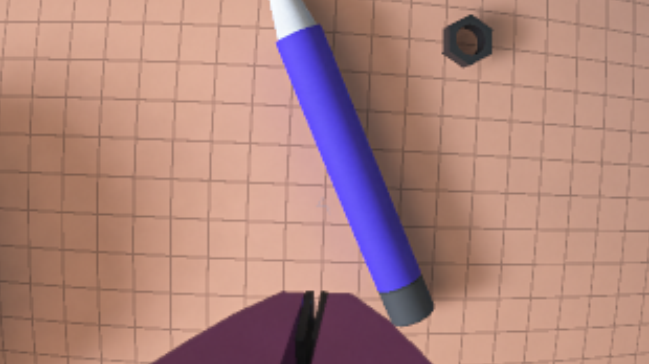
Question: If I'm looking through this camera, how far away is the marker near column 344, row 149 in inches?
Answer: 7.8 inches

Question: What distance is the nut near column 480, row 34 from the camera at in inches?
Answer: 8.3 inches

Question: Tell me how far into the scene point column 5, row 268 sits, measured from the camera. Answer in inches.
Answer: 8.1 inches

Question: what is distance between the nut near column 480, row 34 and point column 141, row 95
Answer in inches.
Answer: 4.8 inches

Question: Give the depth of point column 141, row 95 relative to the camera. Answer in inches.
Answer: 8.1 inches

